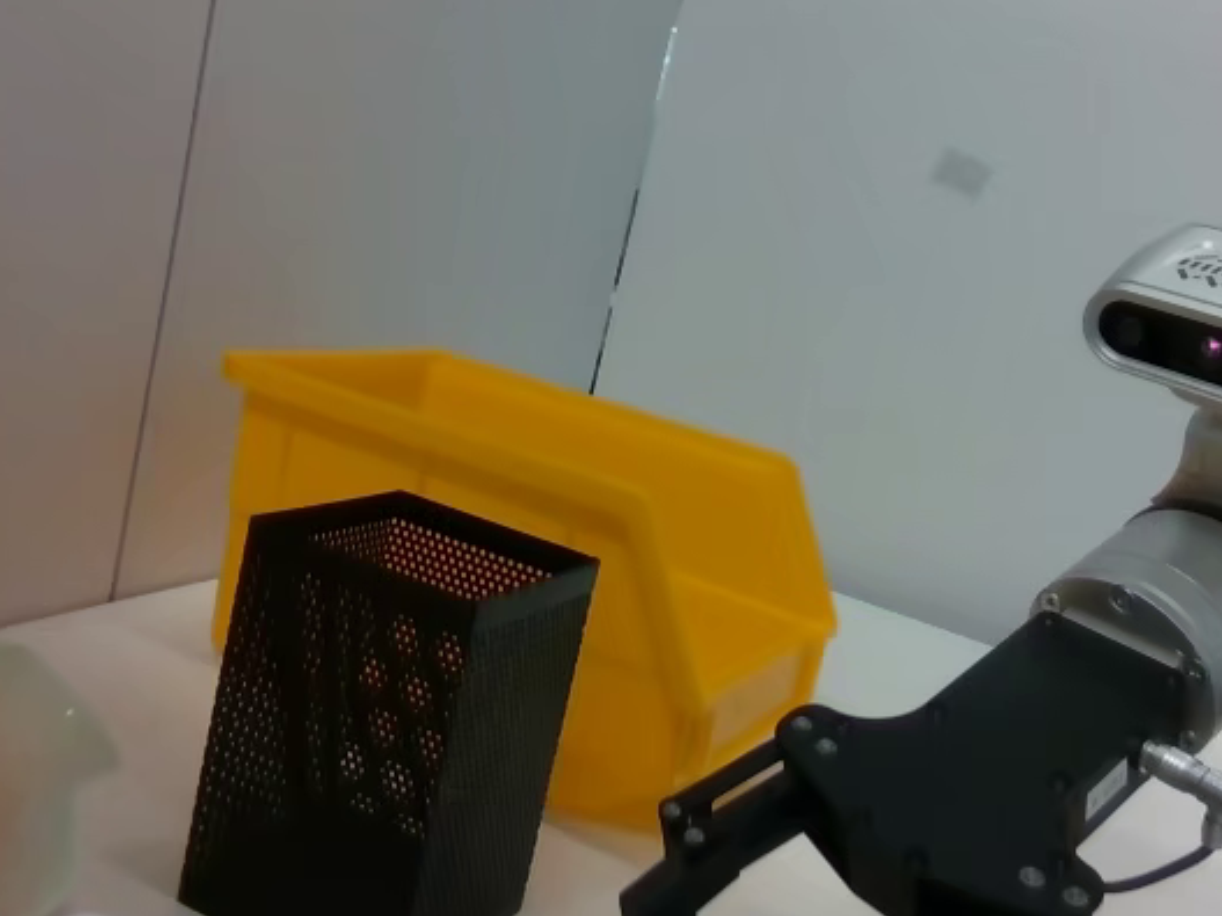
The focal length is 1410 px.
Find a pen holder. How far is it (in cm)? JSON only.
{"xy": [381, 722], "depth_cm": 35.3}
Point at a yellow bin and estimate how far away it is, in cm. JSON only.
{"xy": [557, 513], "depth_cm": 46.7}
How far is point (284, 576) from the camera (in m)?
0.36
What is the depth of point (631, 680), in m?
0.46
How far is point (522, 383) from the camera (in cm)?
61.3
